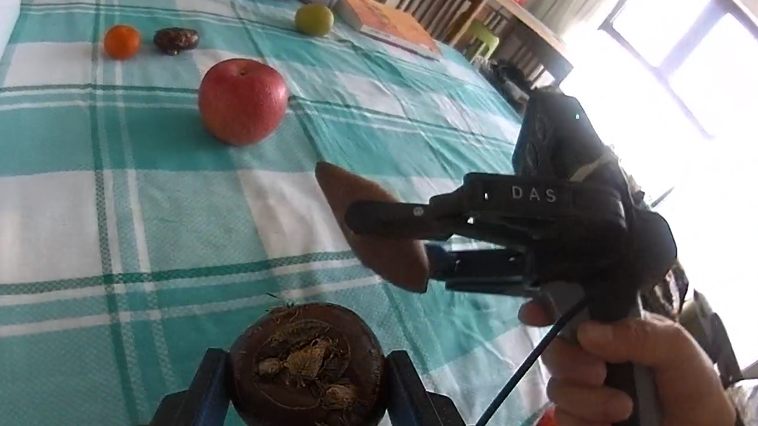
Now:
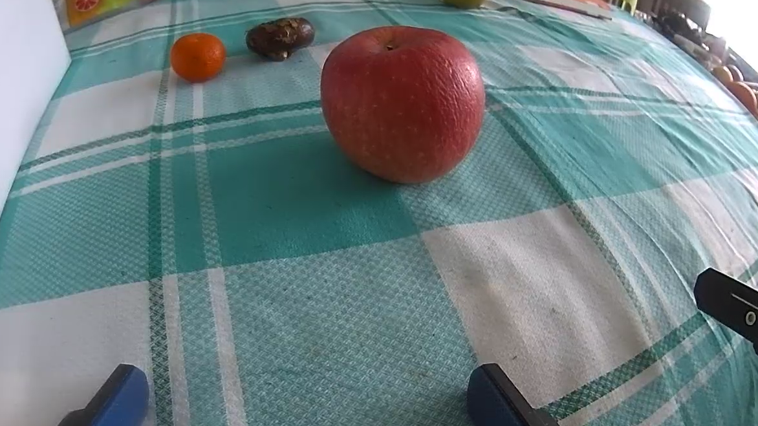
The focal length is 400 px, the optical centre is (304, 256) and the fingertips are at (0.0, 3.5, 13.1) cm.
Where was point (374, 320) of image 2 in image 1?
[208, 204]
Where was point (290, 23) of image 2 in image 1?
[186, 33]
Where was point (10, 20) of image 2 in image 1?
out of view
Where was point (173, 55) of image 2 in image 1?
[106, 37]
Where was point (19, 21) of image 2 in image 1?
out of view
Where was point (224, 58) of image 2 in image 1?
[138, 46]
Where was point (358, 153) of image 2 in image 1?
[212, 124]
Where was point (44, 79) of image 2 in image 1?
[5, 26]
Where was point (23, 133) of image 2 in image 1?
out of view
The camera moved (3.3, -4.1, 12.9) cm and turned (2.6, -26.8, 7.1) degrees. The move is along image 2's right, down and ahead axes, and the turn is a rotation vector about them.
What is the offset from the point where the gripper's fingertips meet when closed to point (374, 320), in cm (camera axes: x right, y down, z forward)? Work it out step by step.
In image 1: (208, 204)
Lens distortion: small
Without the rotation = (208, 204) rotated by (-2.6, 26.8, -7.1) degrees = (394, 223)
Parallax in y = 223 - 320 = -97 px
Pixels from centre = 223 - 256 = -33 px
Depth = (focal length * move down - pixels from centre * move ahead) / parallax = (400 * (-4.1) - (-33) * 12.9) / (-97) = (-1640 - (-425.7)) / (-97) = -1214.3 / (-97) = 12.5 cm
Right of the camera = (x - centre x) * depth / focal length = (374 - 304) * 12.5 / 400 = 2.2 cm
Down from the camera = (y - centre y) * depth / focal length = (320 - 256) * 12.5 / 400 = 2.0 cm
From the fingertips = (right, down, depth) - fingertips = (2.2, 2.0, 12.5) - (0.0, 3.5, 13.1) = (2.2, -1.5, -0.6) cm
Would the fingertips close on that exact spot? maybe
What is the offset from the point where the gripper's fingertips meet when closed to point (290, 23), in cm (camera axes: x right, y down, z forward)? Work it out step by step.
In image 1: (186, 33)
Lens distortion: too large to triangulate
Depth by eye ~ 21.5 cm
Right of the camera ~ -0.9 cm
Down from the camera ~ -14.3 cm
From the fingertips = (right, down, depth) - fingertips = (-0.9, -14.3, 21.5) - (0.0, 3.5, 13.1) = (-0.9, -17.8, 8.4) cm
Would the fingertips close on that exact spot? no
